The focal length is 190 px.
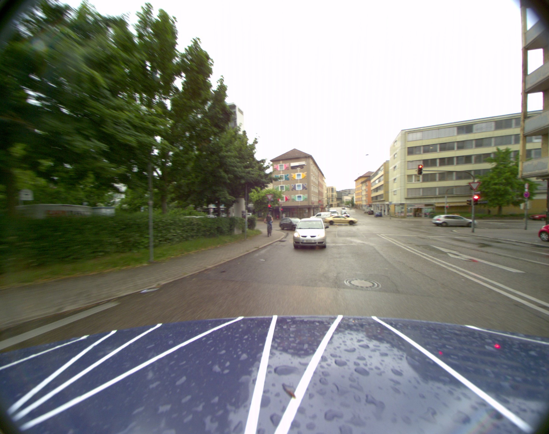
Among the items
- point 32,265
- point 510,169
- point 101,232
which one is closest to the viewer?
point 32,265

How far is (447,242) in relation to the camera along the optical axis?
452 inches

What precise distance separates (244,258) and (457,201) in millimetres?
50418

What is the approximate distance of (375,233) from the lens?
17197 millimetres

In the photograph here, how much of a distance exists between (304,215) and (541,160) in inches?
1665

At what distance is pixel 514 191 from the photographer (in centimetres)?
3161

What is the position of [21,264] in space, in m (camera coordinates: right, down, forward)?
(-6.38, 1.13, 4.85)

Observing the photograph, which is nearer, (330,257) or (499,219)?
(330,257)

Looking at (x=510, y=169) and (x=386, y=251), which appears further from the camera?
(x=510, y=169)

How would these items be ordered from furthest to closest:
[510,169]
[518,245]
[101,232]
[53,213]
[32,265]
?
[510,169] → [518,245] → [53,213] → [101,232] → [32,265]

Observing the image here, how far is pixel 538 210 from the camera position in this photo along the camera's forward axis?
36049mm

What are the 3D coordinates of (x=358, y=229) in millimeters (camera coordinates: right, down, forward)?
(9329, 1128, 21673)

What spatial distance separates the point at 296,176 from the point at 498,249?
4237cm

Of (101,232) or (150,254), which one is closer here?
(101,232)

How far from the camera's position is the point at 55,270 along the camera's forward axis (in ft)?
17.3

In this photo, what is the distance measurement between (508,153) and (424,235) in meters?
34.4

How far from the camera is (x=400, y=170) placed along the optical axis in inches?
1712

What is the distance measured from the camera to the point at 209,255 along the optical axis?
28.0ft

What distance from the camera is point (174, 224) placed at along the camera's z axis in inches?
363

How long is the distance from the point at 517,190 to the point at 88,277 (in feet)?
170

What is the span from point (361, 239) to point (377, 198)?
220 ft

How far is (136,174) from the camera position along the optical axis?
821 cm

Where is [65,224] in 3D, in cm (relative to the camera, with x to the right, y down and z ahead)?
(-605, 17, 556)
